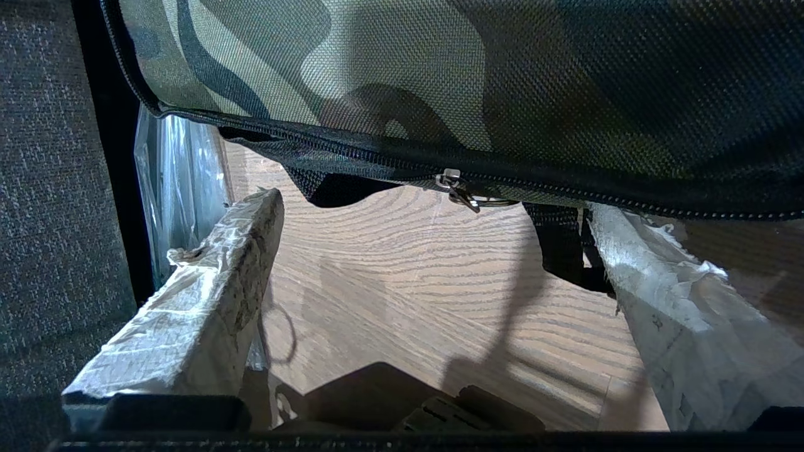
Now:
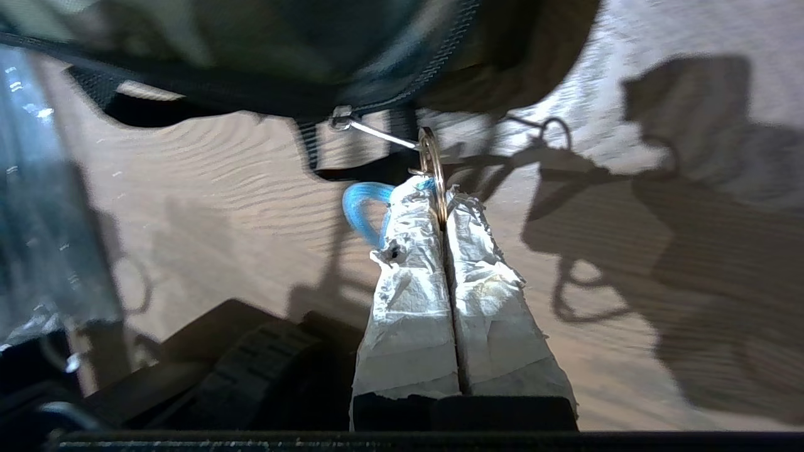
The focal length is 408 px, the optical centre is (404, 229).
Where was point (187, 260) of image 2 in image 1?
[337, 319]
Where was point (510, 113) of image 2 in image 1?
hidden
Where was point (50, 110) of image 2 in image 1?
[222, 175]
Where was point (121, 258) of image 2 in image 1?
[272, 310]
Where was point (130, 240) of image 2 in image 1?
[281, 293]
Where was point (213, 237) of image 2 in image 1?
[366, 299]
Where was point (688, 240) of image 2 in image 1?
out of view
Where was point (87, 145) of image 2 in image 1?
hidden
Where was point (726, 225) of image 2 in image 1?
out of view
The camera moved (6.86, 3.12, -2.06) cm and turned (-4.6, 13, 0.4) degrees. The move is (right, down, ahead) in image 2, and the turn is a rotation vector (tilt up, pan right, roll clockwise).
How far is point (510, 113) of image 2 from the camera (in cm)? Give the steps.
Same point in image 1: hidden, so can't triangulate
Depth ≈ 26.9 cm
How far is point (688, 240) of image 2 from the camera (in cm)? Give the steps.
Same point in image 1: out of view, so can't triangulate
Depth ≈ 25.1 cm
